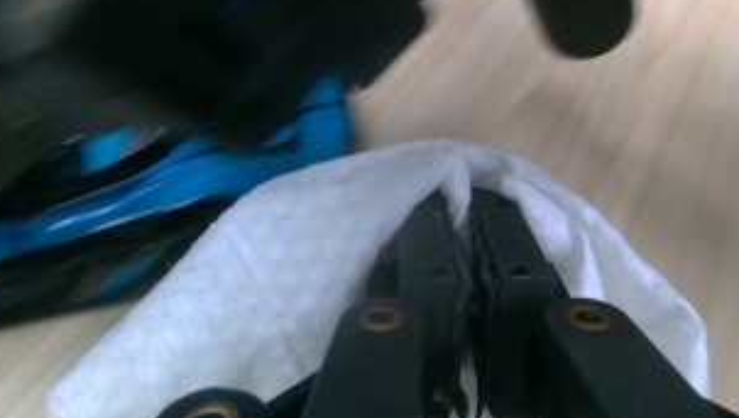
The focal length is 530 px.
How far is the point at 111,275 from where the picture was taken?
9.7 centimetres

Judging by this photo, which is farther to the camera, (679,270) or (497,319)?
(679,270)

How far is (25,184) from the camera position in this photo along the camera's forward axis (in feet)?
0.289

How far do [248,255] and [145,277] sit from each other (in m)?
0.032

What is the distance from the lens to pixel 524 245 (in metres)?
0.074

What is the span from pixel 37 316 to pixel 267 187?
0.168 feet

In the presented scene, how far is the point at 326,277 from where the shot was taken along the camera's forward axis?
8.3 centimetres

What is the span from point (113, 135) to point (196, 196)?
1.8cm

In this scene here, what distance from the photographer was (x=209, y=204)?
9.9 centimetres

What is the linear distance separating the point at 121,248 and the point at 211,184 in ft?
0.061

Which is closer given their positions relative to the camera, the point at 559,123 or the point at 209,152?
the point at 209,152

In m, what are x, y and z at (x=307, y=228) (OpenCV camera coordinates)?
(-0.010, 0.003, 0.083)

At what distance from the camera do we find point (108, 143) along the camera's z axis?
0.314ft

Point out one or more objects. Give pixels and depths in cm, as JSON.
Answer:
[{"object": "white wipe", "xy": [250, 311], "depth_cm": 7.9}]

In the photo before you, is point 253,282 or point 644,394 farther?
point 253,282

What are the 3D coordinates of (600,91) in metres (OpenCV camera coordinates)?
(0.070, -0.036, 0.155)

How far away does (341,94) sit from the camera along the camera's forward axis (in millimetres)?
119

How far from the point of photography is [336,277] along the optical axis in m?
0.083
